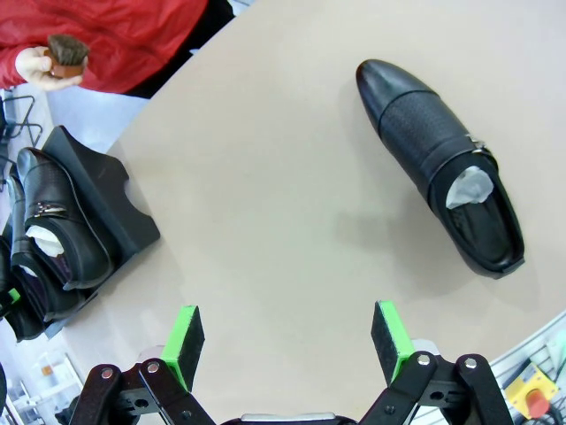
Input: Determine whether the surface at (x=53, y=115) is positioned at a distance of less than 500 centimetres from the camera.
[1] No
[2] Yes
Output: 2
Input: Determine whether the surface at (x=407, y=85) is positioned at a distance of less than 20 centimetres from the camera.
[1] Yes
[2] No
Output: 2
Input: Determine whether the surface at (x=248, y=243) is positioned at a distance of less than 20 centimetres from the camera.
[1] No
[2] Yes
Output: 1
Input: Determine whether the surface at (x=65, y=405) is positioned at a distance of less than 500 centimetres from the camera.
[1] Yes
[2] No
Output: 1
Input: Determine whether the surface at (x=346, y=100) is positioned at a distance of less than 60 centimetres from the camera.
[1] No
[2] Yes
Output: 2
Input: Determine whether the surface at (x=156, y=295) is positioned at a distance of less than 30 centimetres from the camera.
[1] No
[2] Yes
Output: 1
